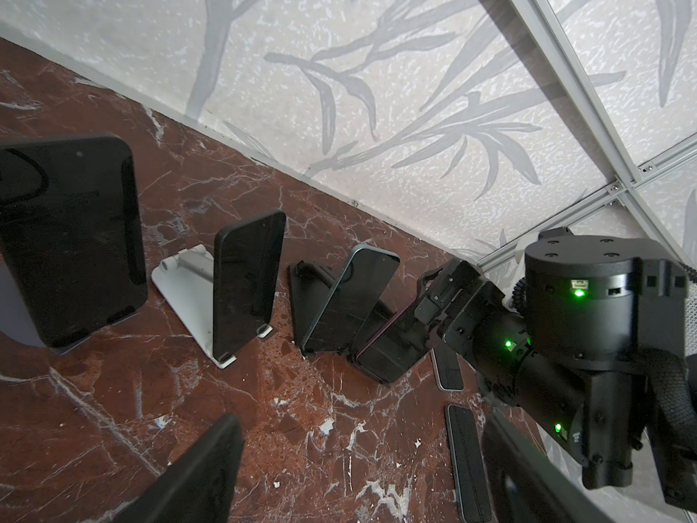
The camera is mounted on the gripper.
Estimate the camera's range to the larger black phone near column 61, row 234. Give it in millimeters. Use a full sentence.

Relative to the camera, the larger black phone near column 61, row 234 sits at a depth of 195 millimetres.

Which object, point column 575, row 477 or point column 696, row 334, has more distance to the camera? Use a full sentence.

Of the pair point column 575, row 477 and point column 696, row 334, the one farther out is point column 575, row 477.

Can you estimate how far the larger black phone near column 61, row 234 is from the white folding stand near column 181, row 279? Give it in millimeters. Use a full sentence.

A string stretched from the white folding stand near column 181, row 279 to the larger black phone near column 61, row 234 would measure 133 millimetres.

Would you say point column 94, row 193 or the white folding stand near column 181, row 279 is farther from the camera? Use a full sentence.

Seen from the camera, of point column 94, row 193 and the white folding stand near column 181, row 279 the further one is the white folding stand near column 181, row 279.

Looking at this photo, what's the depth of point column 228, row 257? Give it in millimeters. Use a full sentence.

Seen from the camera, point column 228, row 257 lies at a depth of 241 millimetres.

Say which is more distant from the camera: point column 669, row 114 or point column 200, row 327. Use a full sentence.

Between point column 669, row 114 and point column 200, row 327, the greater distance from the camera belongs to point column 669, row 114.

How far is point column 437, row 211 from where the picture was taken? Give it in millimeters. Use a full sentence.

The distance from the camera to point column 437, row 211 is 713 millimetres.

